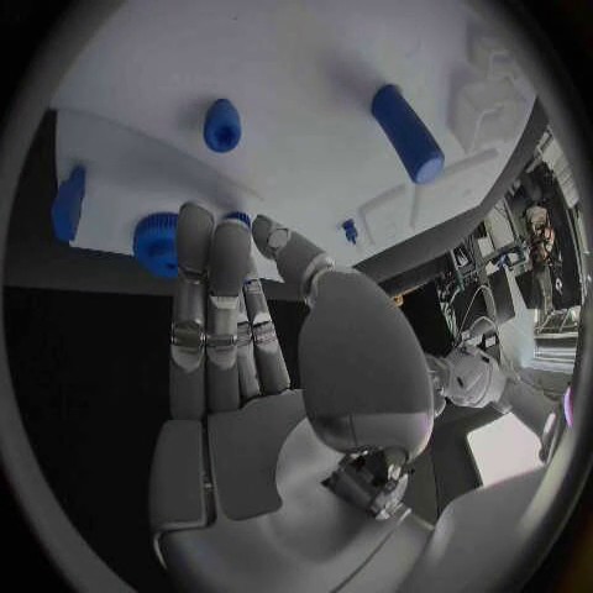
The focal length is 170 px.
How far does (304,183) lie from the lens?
0.10 m

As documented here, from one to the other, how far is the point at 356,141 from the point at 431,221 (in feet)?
0.74

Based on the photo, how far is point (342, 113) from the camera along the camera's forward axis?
0.06 metres

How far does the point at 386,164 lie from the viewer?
0.10 m

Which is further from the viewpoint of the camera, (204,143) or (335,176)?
(335,176)

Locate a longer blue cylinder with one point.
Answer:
(409, 129)

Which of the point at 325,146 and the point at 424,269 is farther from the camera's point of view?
the point at 424,269

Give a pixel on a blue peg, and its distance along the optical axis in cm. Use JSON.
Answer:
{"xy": [222, 125], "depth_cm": 4.1}

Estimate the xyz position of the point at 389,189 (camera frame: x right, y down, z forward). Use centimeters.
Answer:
(9.2, -8.0, 12.9)

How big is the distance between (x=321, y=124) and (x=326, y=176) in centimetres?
3.8

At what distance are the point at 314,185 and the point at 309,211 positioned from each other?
29mm

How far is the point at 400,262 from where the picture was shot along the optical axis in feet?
1.41

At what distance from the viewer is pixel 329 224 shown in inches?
6.50

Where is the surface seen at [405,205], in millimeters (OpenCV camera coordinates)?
(125, -79, 148)

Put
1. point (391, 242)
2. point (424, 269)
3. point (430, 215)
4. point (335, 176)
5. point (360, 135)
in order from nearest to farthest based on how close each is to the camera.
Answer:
point (360, 135) < point (335, 176) < point (430, 215) < point (391, 242) < point (424, 269)

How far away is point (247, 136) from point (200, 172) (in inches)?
1.37

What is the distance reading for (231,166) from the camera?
0.238 feet

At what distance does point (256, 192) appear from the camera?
0.10m

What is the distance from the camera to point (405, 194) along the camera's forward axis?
131mm
